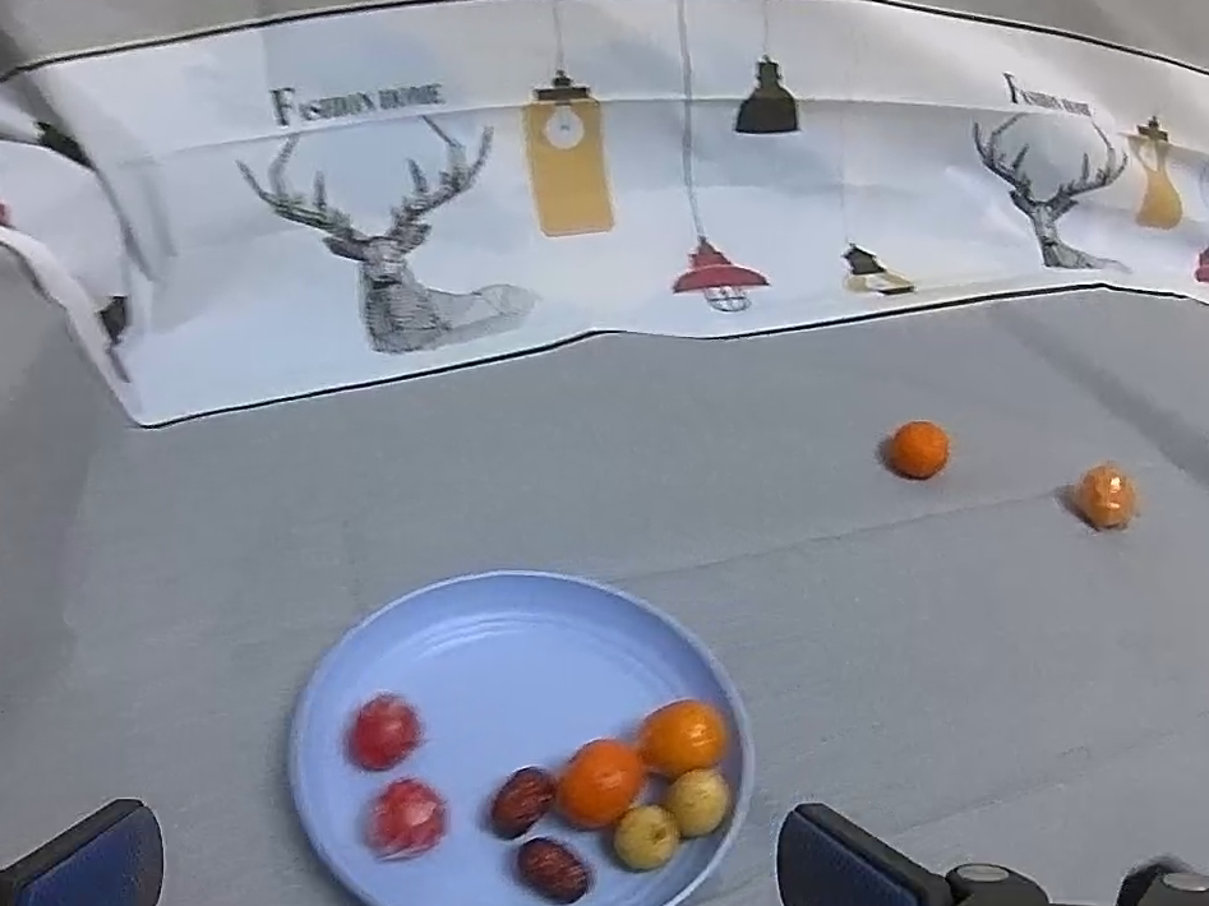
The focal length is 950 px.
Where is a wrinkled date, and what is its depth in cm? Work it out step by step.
Position in the image: (521, 803)
Edge pixels: (493, 830), (548, 775)
Size in pixels = √((548 − 493)² + (830 − 775)²) = 78 px
Actual size ≈ 3.3 cm
Depth = focal length × actual size / size in pixels = 950 × 3.3 / 78 = 40.2 cm
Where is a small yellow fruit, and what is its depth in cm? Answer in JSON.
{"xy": [642, 837], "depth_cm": 37.7}
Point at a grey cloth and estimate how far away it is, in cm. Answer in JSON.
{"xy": [990, 676], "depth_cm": 44.9}
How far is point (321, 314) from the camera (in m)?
0.672
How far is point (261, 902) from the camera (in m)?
0.376
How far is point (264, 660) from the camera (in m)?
0.469
